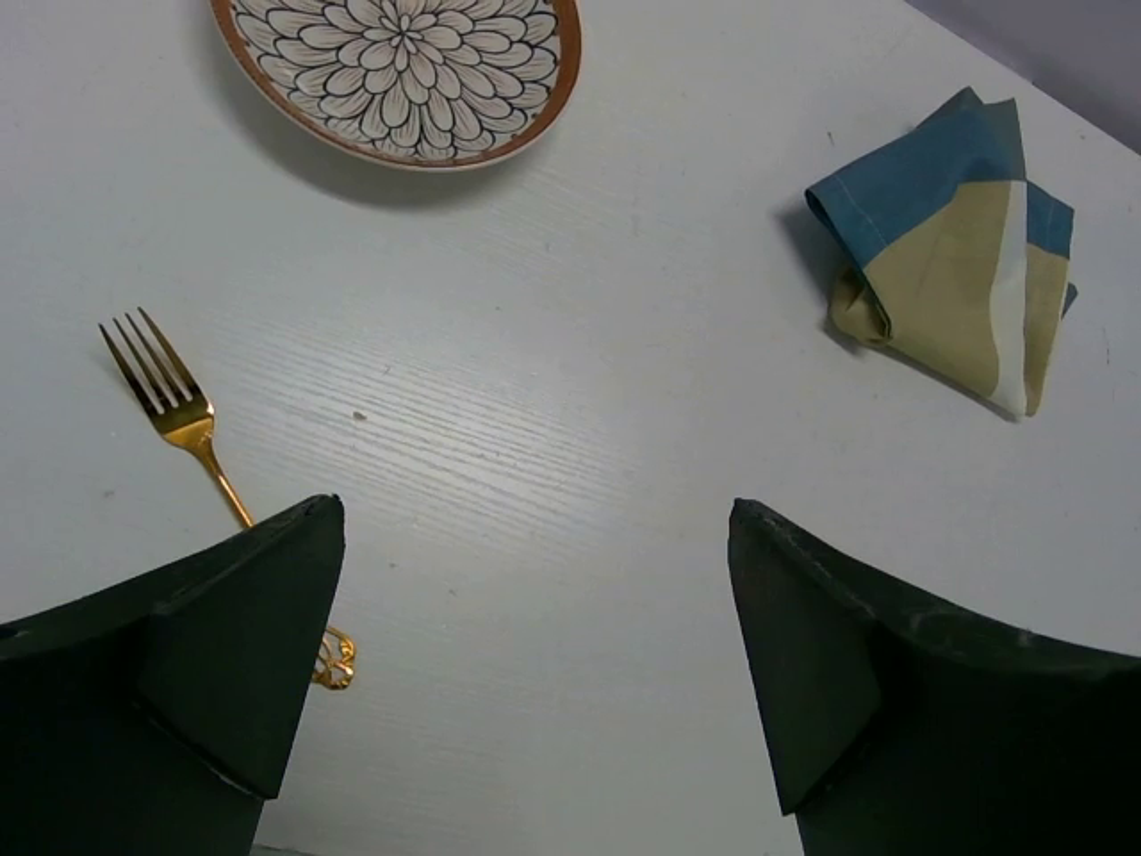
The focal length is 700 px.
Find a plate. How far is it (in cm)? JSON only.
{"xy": [414, 84], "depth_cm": 40.6}
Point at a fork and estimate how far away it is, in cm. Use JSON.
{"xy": [180, 411], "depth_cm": 33.9}
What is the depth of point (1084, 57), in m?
0.612
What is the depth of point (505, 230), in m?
0.417
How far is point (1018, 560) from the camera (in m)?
0.514
